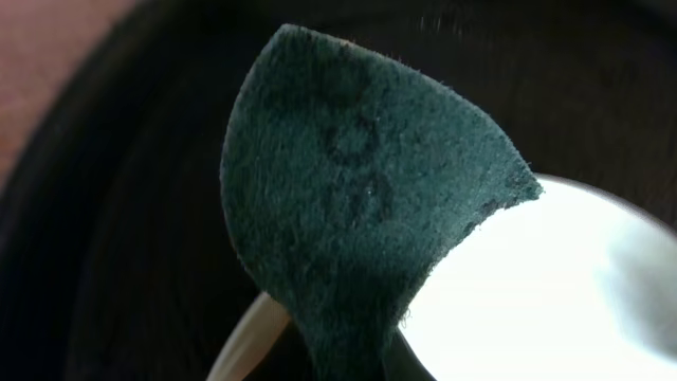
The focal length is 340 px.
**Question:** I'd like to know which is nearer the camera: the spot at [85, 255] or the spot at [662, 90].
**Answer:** The spot at [85, 255].

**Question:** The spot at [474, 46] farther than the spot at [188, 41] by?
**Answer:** 2.2 cm.

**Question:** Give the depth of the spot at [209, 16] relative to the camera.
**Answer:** 12.8 cm.

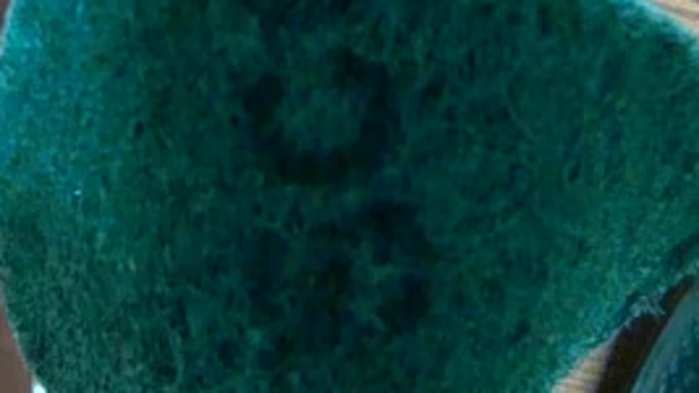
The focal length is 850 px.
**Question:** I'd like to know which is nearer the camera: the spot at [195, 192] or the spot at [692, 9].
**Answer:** The spot at [195, 192].

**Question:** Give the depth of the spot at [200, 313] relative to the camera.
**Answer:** 6.5 cm.

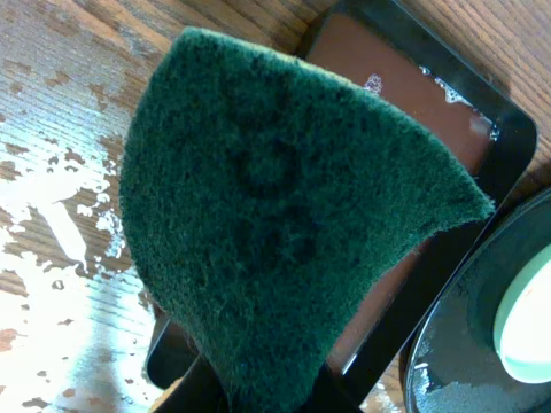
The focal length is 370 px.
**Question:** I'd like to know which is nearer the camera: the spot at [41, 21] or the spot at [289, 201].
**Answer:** The spot at [289, 201].

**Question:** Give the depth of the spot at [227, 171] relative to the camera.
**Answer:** 6.5 cm.

